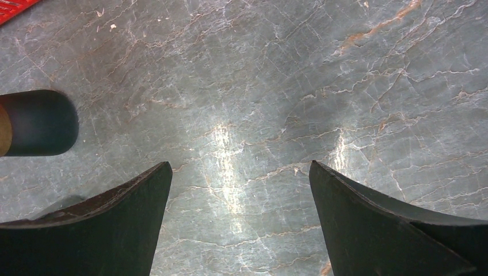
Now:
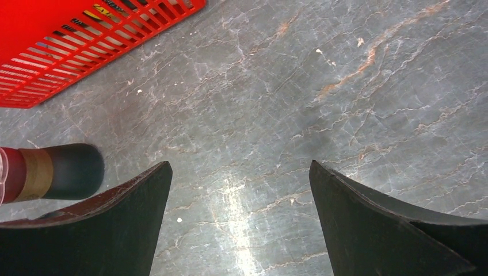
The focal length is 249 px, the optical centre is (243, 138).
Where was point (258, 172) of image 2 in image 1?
[259, 136]
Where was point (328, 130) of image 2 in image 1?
[347, 92]
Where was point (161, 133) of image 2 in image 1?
[144, 83]
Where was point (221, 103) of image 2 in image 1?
[218, 49]
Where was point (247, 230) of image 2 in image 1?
[244, 198]
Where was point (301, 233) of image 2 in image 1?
[302, 204]
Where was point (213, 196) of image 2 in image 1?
[206, 160]
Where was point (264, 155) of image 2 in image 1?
[267, 117]
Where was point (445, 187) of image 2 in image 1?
[473, 166]
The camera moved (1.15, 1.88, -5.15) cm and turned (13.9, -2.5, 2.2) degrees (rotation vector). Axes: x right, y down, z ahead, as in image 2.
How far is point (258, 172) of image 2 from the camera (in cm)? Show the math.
In image 1: (259, 136)
Lens distortion: small
With the camera's turn undone = (259, 136) rotated by (-13.9, 2.5, -2.2) degrees = (272, 197)
Disparity in y = 197 - 172 = 25 px
Pixels from centre = 197 - 138 = 59 px
Depth = (focal length × move down - pixels from centre × move ahead) / disparity = (249 × 1.88 - 59 × (-5.15)) / 25 = (468.12 - (-303.85)) / 25 = 771.97 / 25 = 30.9 cm
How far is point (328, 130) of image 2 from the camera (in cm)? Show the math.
In image 1: (347, 92)
Lens distortion: small
With the camera's turn undone = (347, 92) rotated by (-13.9, 2.5, -2.2) degrees = (357, 148)
Disparity in x = 357 - 328 = 29 px
Pixels from centre = 357 - 243 = 114 px
Depth = (focal length × move right - pixels from centre × move ahead) / disparity = (249 × 1.15 - 114 × (-5.15)) / 29 = (286.35 - (-587.1)) / 29 = 873.45 / 29 = 30.1 cm
